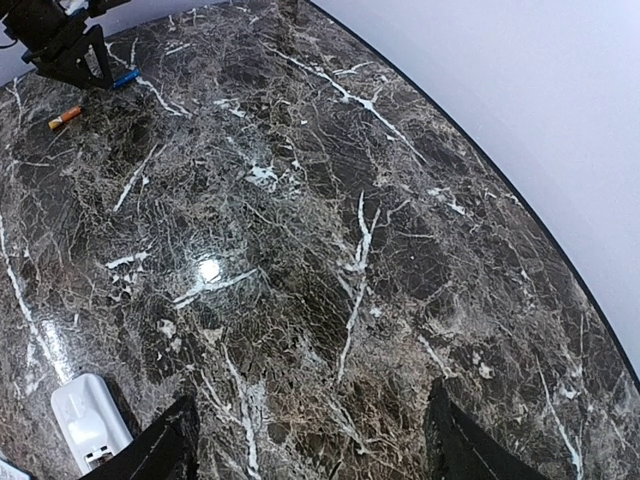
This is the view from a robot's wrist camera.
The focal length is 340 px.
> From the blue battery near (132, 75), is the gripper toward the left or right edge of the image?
right
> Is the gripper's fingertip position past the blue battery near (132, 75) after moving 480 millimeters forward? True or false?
true
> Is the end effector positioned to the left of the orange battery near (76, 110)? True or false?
false
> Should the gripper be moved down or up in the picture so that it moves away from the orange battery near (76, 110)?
down
